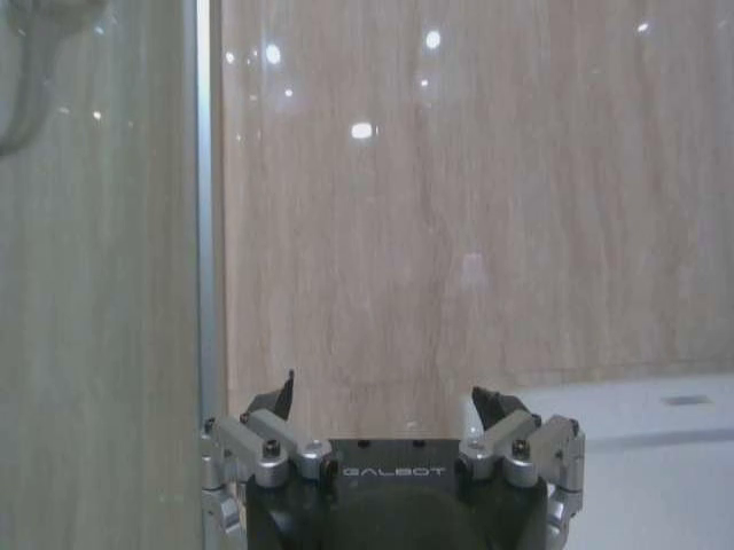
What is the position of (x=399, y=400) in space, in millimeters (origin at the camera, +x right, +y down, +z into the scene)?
(45, 145, 595)

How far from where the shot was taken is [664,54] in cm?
64.1

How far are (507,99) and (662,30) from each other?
29.0 centimetres

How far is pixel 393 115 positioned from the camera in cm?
63.0

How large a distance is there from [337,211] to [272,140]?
12.8 centimetres

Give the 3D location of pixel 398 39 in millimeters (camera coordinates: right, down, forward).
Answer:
(47, -312, 638)

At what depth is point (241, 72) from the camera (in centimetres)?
56.2

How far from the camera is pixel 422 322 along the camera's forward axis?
0.604 metres

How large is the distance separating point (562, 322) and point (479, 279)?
14.3 centimetres

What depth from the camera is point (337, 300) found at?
1.968 ft

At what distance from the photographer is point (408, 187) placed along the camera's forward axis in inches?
24.56

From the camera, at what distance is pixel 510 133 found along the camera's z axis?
63.7 centimetres

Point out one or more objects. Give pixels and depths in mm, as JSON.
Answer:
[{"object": "wall", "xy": [459, 229], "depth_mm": 621}]

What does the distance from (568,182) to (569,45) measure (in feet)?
0.623

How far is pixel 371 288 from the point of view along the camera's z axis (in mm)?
606
